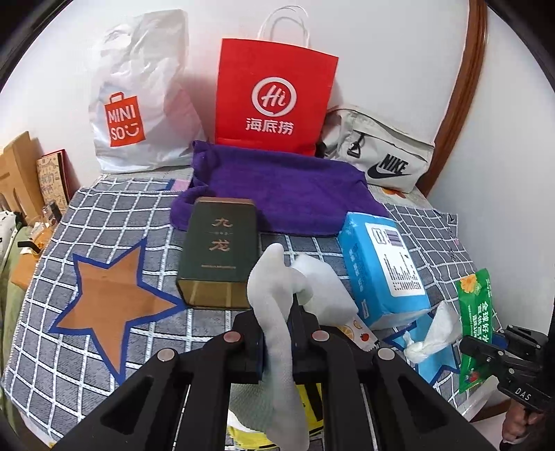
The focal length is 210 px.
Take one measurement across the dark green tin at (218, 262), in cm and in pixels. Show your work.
True size: about 13.0 cm
Endpoints: (212, 309), (227, 198)
Size in the image = sqrt((227 - 212)^2 + (309 - 198)^2) = 112 px
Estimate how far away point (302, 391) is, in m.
0.154
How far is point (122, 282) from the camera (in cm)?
21.2
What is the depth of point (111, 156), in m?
0.315
